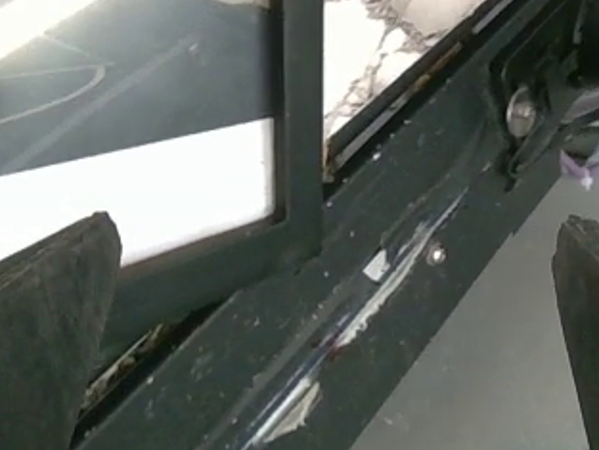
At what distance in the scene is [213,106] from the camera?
26.4 cm

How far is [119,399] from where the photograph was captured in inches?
10.87

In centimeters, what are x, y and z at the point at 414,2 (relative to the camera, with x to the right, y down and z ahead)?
(5.2, -10.1, 33.1)

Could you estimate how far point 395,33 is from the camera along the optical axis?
1.071ft

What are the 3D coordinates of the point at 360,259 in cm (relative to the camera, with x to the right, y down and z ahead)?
(2.9, 1.5, 35.1)

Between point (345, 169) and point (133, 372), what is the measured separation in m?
0.12

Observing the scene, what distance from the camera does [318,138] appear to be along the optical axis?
0.968 feet

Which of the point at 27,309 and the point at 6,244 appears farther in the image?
the point at 6,244

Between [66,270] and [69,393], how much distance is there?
21mm

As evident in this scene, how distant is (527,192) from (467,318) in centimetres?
8.6

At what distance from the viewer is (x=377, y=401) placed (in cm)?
38.6

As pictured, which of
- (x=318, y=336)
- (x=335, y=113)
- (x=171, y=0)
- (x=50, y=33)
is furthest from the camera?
(x=318, y=336)

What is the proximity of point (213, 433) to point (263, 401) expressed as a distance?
26 millimetres

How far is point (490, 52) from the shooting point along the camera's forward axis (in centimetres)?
39.0

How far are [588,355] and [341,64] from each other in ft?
0.68

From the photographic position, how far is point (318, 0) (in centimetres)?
27.2

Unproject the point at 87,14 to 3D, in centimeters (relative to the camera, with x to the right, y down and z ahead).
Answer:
(-6.3, -6.2, 22.3)

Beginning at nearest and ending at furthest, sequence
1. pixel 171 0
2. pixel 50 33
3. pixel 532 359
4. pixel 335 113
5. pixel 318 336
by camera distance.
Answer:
pixel 50 33 → pixel 171 0 → pixel 335 113 → pixel 318 336 → pixel 532 359

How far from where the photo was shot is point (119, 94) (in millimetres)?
238

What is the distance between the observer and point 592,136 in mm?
500

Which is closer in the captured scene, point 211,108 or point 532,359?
point 211,108

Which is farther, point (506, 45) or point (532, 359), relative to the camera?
point (532, 359)

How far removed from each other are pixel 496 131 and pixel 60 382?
0.33 metres
